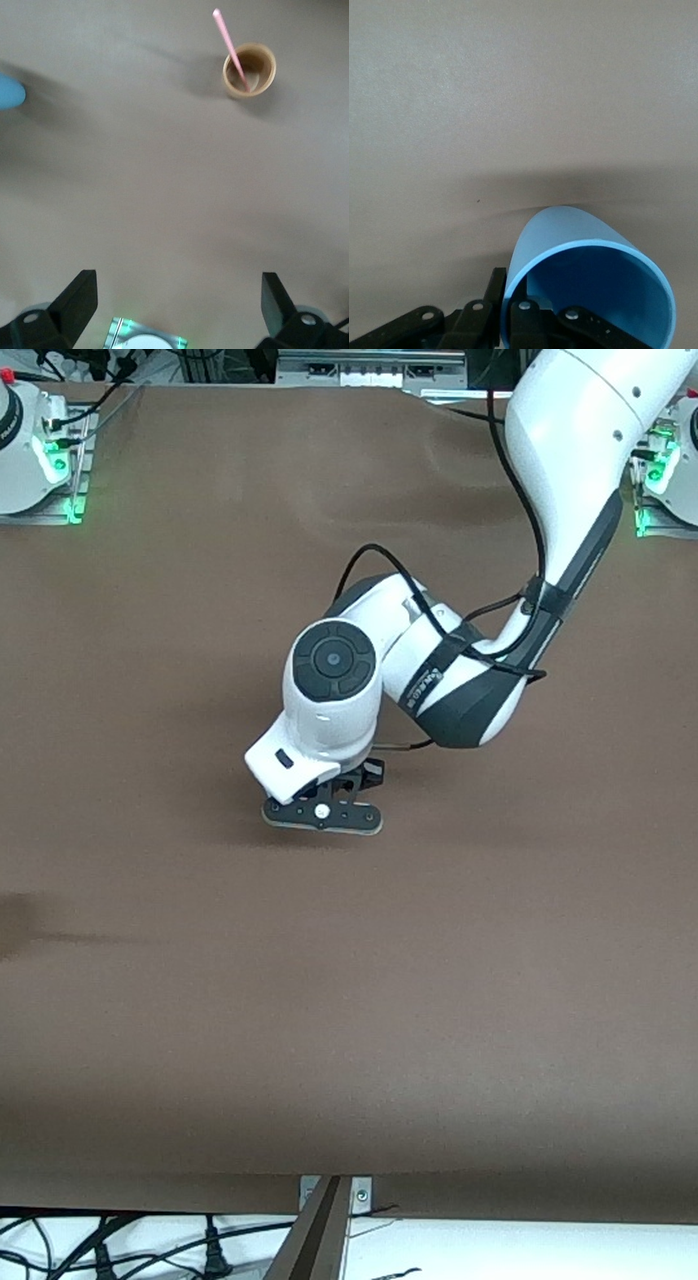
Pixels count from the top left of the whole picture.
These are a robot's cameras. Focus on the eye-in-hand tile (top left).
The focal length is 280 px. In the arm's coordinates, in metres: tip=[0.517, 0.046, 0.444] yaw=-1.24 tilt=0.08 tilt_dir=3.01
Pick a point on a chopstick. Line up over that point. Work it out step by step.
Chopstick: at (229, 46)
Going straight down, the gripper lands at: (200, 165)
Offset right in the image ≈ 0.049 m
Offset up in the image ≈ 0.198 m
Image right, in the arm's axes = (cos(yaw), sin(yaw)) = (cos(-1.24), sin(-1.24)) = (0.325, -0.946)
Image up, in the arm's axes = (-sin(yaw), cos(yaw)) = (0.946, 0.325)
Move = offset right · image right + offset up · image up = 0.049 · (0.325, -0.946) + 0.198 · (0.946, 0.325) = (0.203, 0.018) m
New position = tip + move = (0.517, 0.046) + (0.203, 0.018) = (0.720, 0.064) m
Length of the move = √(0.203² + 0.018²) = 0.204 m
Lined up to begin with (within 0.02 m)? 0.204 ≥ 0.02, so no
